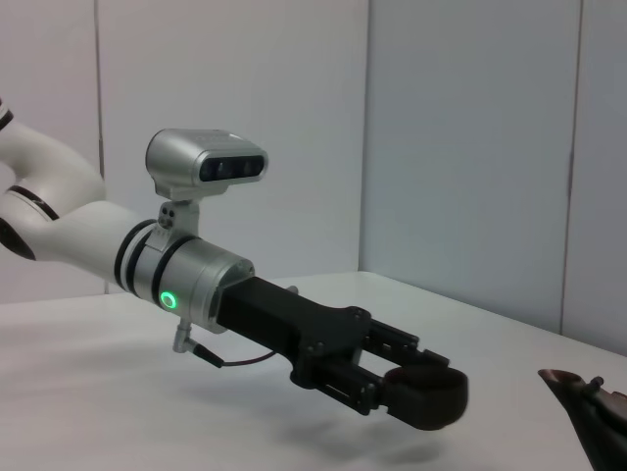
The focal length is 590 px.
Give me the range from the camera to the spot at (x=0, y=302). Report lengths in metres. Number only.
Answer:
0.730
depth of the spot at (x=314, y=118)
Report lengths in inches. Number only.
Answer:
35.5
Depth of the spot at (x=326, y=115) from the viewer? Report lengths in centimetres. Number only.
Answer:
91.1
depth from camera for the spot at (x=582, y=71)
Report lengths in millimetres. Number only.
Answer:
627
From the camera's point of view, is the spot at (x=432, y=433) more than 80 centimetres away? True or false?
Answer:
False
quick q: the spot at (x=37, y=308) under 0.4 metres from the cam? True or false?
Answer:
False
